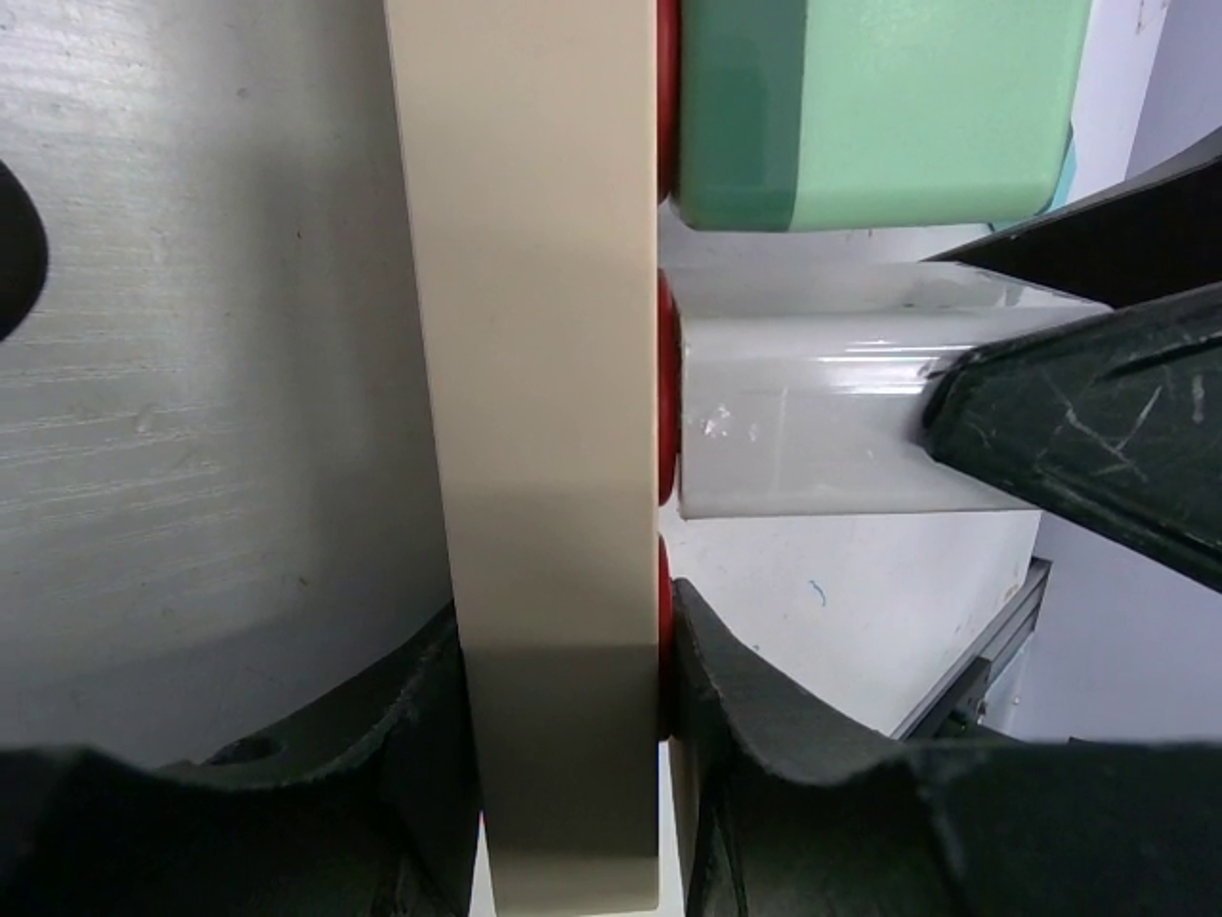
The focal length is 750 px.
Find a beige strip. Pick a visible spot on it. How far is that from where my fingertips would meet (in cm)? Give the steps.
Where the fingertips would meet: pixel (582, 588), depth ≈ 14.8 cm
Beige strip: pixel (527, 119), depth ≈ 8.0 cm
Ahead = object depth − fingertip depth = 8.0 − 14.8 = -6.8 cm
Right of the fingertips ≈ -0.2 cm
Down from the fingertips ≈ -6.2 cm
Total distance = √(ahead² + right² + down²) = √((-6.8)² + (-0.2)² + (-6.2)²) = 9.2 cm
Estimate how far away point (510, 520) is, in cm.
9.7
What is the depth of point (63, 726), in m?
0.096
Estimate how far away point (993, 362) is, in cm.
9.0
